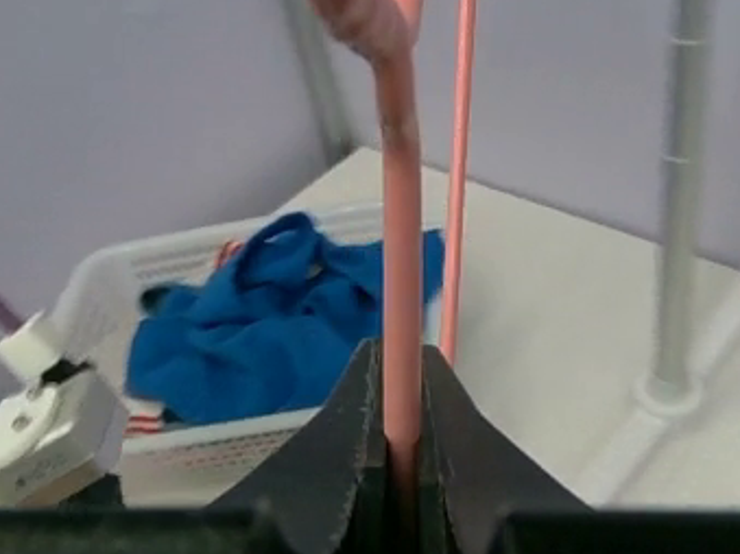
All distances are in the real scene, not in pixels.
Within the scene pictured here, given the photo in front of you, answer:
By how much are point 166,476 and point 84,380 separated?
1.354 feet

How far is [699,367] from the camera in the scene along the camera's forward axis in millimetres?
696

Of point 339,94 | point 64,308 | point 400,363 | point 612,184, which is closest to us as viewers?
point 400,363

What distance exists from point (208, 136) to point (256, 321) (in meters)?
0.376

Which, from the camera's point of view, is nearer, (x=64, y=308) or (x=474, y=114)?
(x=64, y=308)

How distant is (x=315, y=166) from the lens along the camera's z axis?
1.124 meters

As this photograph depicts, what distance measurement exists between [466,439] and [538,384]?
66.2cm

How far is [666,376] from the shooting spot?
65.9cm

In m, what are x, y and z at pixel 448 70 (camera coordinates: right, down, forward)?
(0.085, -0.223, 0.913)

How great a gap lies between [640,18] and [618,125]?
0.116 meters

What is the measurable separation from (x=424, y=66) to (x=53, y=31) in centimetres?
37.8

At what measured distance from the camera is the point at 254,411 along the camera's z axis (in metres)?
0.641

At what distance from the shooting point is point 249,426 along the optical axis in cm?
63.6

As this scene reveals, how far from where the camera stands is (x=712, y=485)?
2.077 ft

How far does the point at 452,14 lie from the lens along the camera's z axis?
0.856 metres

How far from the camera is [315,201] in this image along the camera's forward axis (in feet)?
3.368

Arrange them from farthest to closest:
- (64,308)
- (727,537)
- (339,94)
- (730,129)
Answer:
(339,94) > (64,308) > (730,129) > (727,537)

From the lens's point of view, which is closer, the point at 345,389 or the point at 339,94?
the point at 345,389

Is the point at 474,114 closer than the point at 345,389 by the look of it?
No

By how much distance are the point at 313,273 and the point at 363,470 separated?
2.061 feet

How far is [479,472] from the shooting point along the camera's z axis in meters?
0.089

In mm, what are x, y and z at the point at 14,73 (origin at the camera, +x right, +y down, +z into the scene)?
(-326, -187, 791)

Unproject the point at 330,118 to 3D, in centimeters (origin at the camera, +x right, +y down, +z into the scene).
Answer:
(-4.9, -20.2, 109.0)
